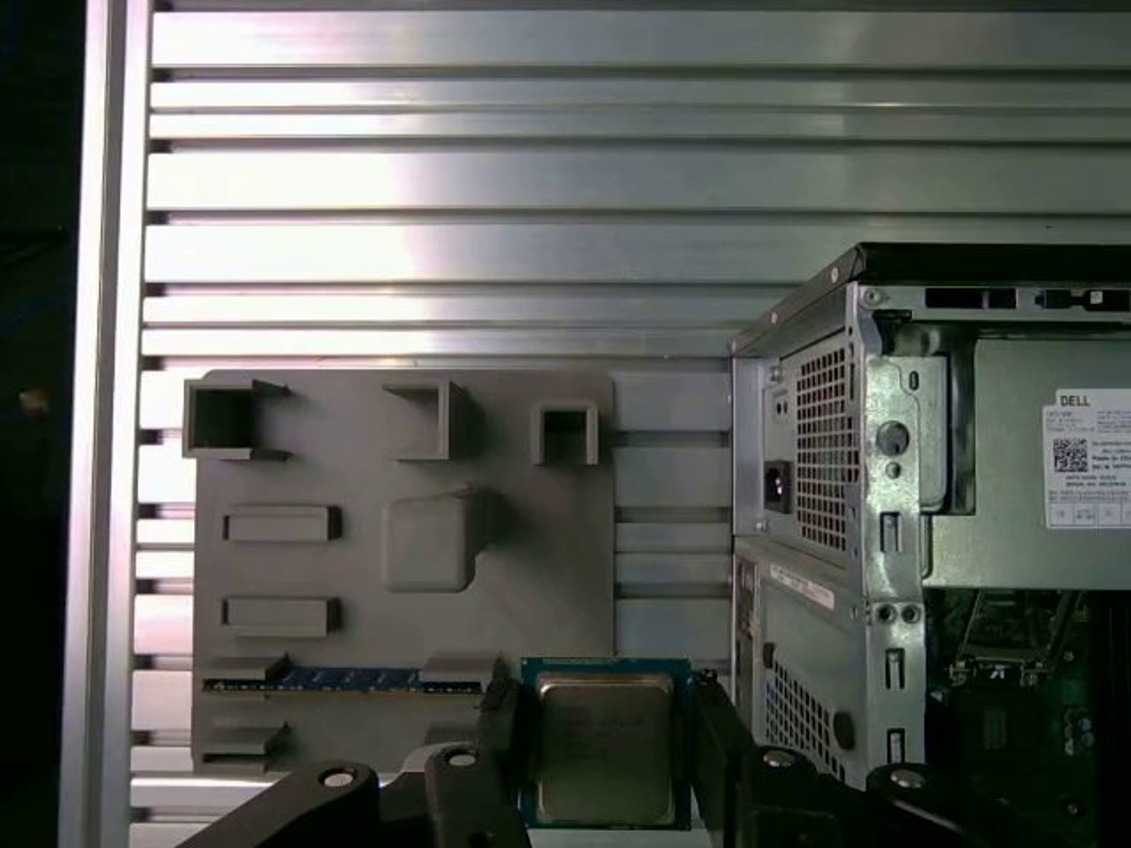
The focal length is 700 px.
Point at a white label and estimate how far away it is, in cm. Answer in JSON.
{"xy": [1085, 428], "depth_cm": 21.1}
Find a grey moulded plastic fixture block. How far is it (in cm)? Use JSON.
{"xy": [562, 424], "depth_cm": 34.9}
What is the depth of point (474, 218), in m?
0.377
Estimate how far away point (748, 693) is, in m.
0.324
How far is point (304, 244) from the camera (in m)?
0.377
